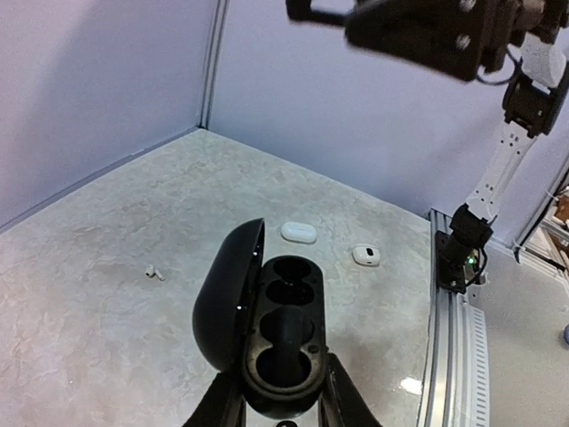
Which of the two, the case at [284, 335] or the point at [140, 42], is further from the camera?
The point at [140, 42].

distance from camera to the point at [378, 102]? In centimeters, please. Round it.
72 cm.

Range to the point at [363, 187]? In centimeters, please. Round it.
85 cm.

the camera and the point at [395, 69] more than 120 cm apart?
No.

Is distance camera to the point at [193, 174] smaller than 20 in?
No.

